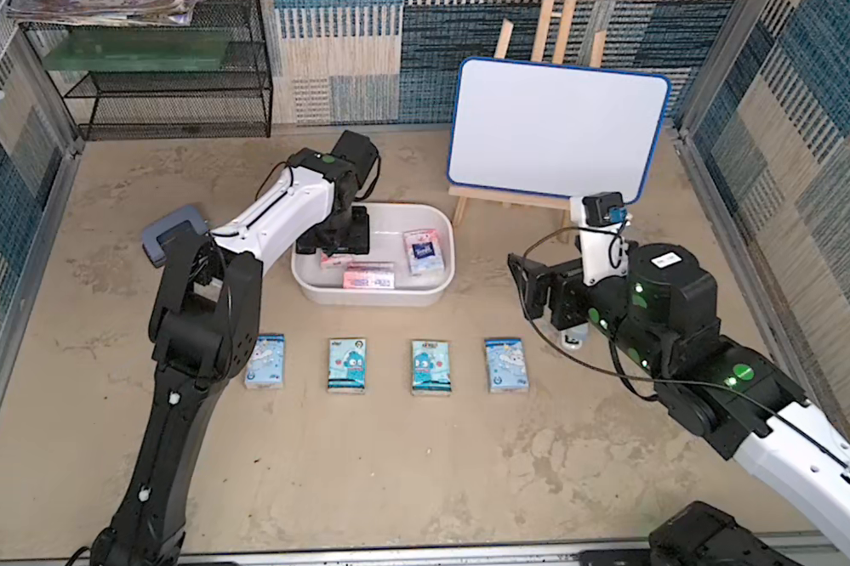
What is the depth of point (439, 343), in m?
0.926
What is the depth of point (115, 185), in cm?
115.2
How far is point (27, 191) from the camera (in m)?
1.124
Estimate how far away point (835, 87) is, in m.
0.888
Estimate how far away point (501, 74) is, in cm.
93.3
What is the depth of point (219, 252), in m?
0.627
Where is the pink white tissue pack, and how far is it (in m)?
(354, 279), 0.927 m
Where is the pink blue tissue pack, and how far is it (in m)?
(425, 254), 1.015 m
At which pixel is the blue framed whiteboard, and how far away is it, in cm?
(514, 125), 95.4 cm
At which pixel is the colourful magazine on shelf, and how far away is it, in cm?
(138, 0), 87.2 cm
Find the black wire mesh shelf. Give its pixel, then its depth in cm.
(156, 42), 108.5 cm
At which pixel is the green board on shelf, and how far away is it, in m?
(78, 48), 1.017 m
